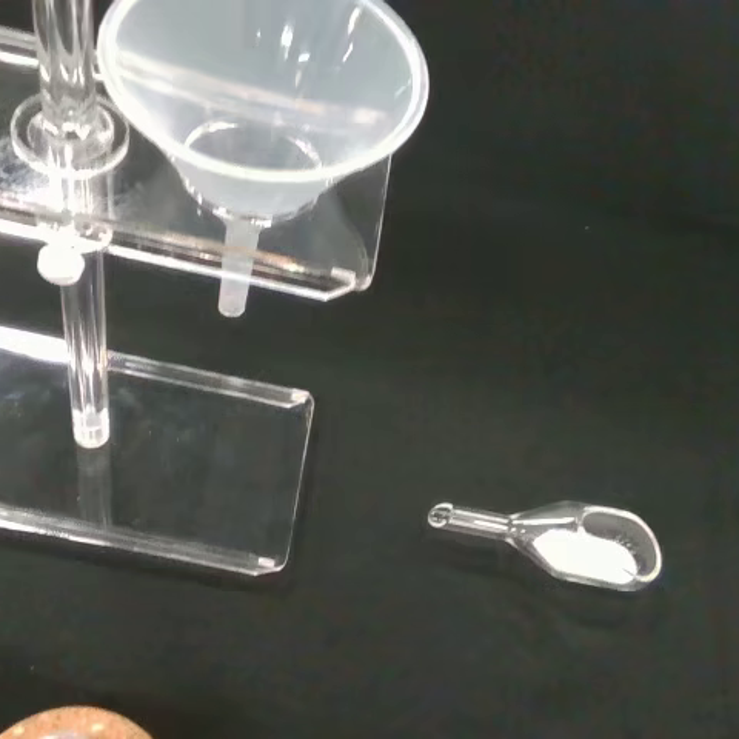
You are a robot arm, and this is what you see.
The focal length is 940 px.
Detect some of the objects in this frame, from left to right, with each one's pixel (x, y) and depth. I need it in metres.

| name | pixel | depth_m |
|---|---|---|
| clear glass tube | [63, 28] | 0.262 |
| clear glass tube | [83, 311] | 0.353 |
| clear plastic funnel | [260, 107] | 0.291 |
| clear glass scoop | [578, 542] | 0.436 |

